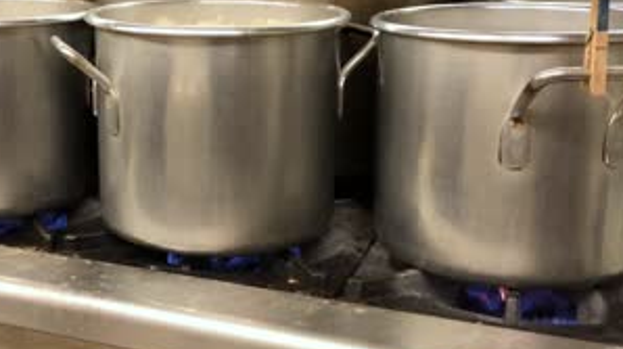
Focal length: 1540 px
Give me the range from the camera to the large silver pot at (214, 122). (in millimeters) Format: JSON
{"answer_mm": 1866}
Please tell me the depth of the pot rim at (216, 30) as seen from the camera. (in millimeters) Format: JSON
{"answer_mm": 1832}
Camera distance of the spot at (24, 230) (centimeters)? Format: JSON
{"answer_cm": 213.5}
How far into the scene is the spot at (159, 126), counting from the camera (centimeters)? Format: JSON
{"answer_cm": 188.9}
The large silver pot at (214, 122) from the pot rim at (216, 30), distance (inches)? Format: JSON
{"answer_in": 4.5}
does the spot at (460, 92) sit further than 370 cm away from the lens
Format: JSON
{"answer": false}
